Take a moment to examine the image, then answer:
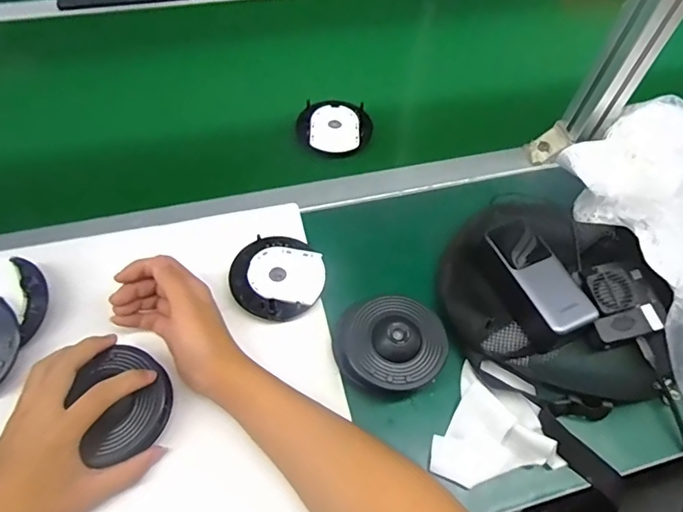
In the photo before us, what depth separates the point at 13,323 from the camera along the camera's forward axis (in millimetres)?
443

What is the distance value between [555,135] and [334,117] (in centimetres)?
27.6

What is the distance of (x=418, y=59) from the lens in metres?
0.92

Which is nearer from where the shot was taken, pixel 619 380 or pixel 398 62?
pixel 619 380

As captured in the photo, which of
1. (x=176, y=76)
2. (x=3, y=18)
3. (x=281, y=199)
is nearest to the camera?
(x=281, y=199)

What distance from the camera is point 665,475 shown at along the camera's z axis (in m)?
1.04

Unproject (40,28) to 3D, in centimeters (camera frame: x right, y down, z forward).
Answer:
(-45.0, -34.1, 74.2)

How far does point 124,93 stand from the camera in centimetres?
85.2

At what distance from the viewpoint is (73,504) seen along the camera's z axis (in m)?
0.38

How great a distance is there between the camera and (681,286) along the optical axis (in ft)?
1.40

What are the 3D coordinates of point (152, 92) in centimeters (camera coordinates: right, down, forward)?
(-33.0, -28.6, 86.2)

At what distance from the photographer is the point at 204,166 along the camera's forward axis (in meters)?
0.95

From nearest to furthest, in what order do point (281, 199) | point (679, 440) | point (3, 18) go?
1. point (679, 440)
2. point (281, 199)
3. point (3, 18)

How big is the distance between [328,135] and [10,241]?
1.209 feet

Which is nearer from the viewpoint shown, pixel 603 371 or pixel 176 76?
pixel 603 371

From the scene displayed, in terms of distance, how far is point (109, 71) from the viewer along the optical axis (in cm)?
82.0

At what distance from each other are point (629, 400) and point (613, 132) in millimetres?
300

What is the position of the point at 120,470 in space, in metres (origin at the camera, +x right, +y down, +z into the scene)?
(-0.177, 0.172, 0.397)

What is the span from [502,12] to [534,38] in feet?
0.24

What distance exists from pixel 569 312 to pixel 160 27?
2.412 ft

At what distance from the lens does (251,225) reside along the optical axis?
0.54 meters

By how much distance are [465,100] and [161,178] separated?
606mm
